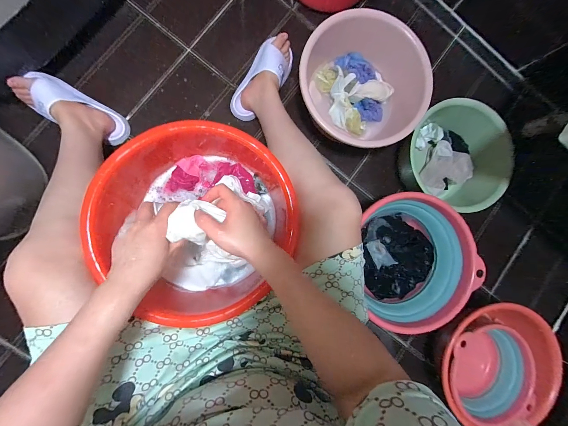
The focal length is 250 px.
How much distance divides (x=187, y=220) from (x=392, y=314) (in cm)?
66.1

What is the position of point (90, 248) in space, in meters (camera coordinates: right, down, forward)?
(-0.314, 0.058, 0.403)

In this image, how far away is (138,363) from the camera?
1.290ft

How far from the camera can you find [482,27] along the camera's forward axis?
2.638ft

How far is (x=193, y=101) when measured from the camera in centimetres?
71.6

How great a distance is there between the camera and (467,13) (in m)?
0.80

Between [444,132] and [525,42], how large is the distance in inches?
13.49

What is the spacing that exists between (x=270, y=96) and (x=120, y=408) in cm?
69.7

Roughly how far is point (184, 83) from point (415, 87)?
645 mm

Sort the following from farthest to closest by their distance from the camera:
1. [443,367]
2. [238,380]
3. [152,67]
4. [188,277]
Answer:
[152,67]
[443,367]
[188,277]
[238,380]

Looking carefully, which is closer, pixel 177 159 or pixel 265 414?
pixel 265 414

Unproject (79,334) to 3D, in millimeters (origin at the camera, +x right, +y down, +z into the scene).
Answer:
(-225, 134, 274)

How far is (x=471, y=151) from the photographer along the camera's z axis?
758mm

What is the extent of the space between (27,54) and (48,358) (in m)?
0.68

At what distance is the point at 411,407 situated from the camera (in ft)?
0.79

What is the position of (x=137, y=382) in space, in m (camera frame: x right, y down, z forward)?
(-0.228, 0.264, 0.386)

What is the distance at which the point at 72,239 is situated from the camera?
40.7 centimetres

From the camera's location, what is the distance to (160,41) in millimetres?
724

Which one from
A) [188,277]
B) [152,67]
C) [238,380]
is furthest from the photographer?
[152,67]

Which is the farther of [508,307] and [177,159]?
[508,307]

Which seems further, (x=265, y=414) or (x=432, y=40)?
(x=432, y=40)

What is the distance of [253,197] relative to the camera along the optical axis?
1.848 feet

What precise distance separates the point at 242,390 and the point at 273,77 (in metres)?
0.70
